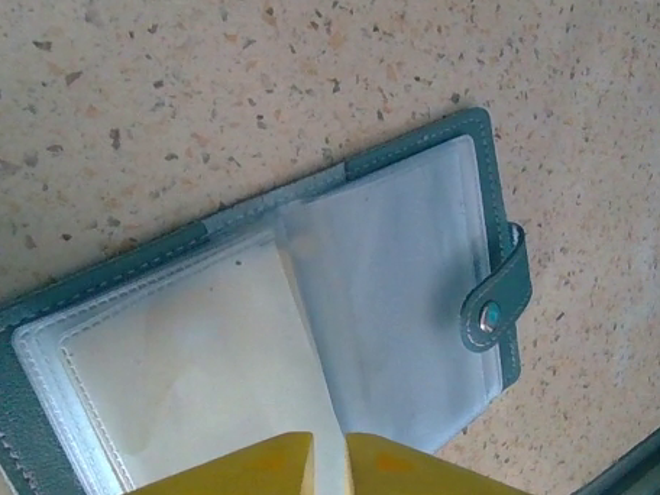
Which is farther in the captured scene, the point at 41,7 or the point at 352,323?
the point at 352,323

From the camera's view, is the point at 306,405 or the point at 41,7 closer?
the point at 41,7

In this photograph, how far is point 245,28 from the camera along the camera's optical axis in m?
0.131

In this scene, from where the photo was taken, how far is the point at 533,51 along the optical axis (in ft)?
0.634

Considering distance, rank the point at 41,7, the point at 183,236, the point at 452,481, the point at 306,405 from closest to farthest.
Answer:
the point at 452,481 → the point at 41,7 → the point at 183,236 → the point at 306,405

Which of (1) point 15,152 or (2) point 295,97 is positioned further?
(2) point 295,97

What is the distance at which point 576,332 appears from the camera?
0.802ft

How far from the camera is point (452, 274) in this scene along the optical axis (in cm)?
17.3

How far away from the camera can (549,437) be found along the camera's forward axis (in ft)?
0.812

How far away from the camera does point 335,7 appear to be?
0.144 meters

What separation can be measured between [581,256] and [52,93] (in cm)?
20.5

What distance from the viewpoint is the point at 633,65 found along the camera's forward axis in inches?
9.13

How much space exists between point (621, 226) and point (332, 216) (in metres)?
0.168

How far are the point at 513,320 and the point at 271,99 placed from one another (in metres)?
0.105

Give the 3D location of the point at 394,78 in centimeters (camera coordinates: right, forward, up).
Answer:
(1.8, 16.0, 4.8)

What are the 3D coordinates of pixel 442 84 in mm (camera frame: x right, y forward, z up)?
(34, 171, 49)

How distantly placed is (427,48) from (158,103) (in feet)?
0.271

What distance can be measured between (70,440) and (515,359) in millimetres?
155

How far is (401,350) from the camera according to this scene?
0.166m

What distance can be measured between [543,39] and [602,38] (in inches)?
1.49

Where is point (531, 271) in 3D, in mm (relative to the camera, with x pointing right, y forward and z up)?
(77, 217, -9)

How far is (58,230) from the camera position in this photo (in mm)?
115

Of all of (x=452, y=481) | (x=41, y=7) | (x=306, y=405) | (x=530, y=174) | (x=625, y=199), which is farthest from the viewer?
(x=625, y=199)
